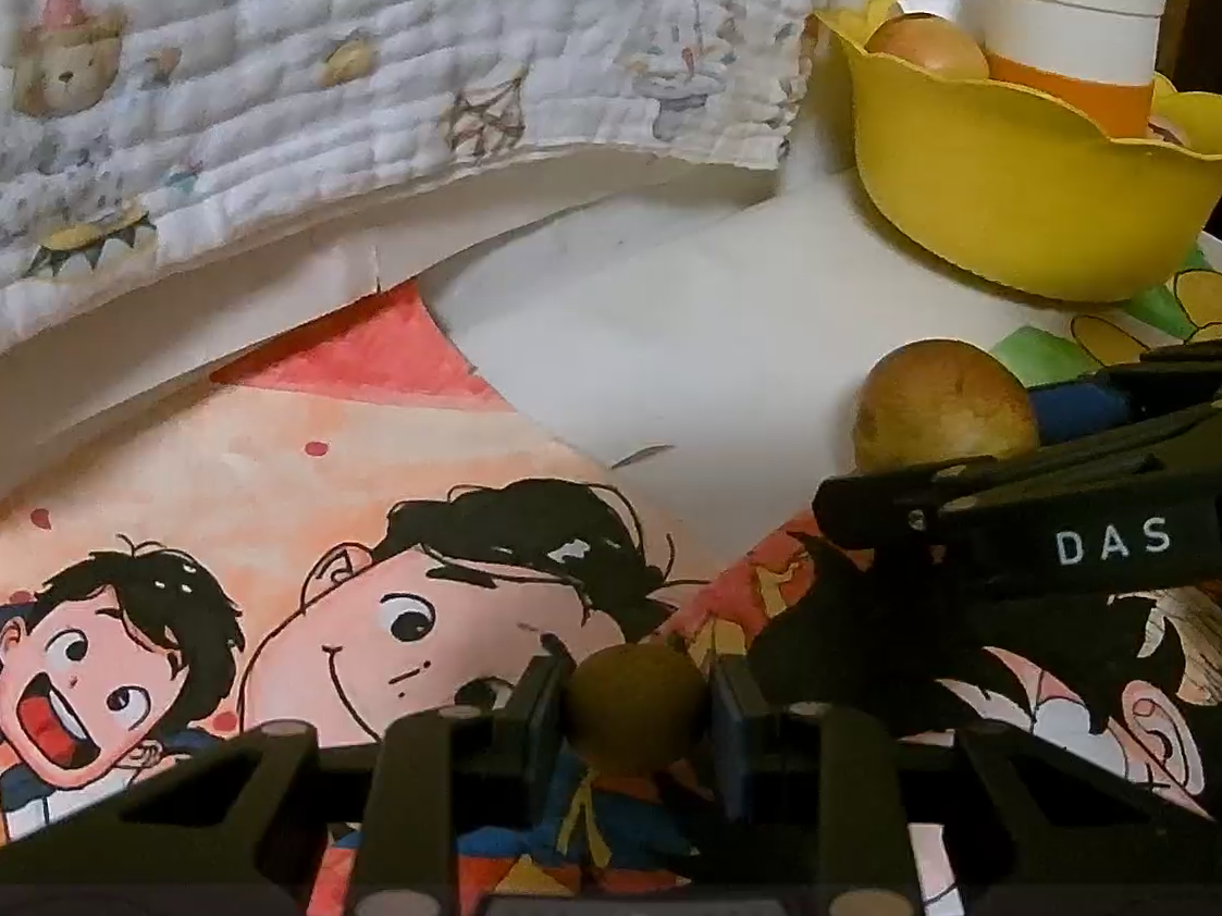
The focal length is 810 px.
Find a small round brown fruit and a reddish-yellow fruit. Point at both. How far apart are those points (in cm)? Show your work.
Small round brown fruit: at (634, 704), depth: about 14.6 cm
Reddish-yellow fruit: at (926, 49), depth: about 28.1 cm
Offset in the image plane: about 24.8 cm
Depth offset = 28.1 - 14.6 = 13.5 cm
Total distance = sqrt(offset in the image plane^2 + depth offset^2) = sqrt(24.8^2 + 13.5^2) = 28.2 cm
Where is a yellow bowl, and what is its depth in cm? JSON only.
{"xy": [1029, 196], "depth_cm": 26.8}
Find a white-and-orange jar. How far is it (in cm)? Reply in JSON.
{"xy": [1073, 22], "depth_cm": 24.4}
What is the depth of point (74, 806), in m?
0.15
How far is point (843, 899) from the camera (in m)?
0.06
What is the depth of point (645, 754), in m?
0.14
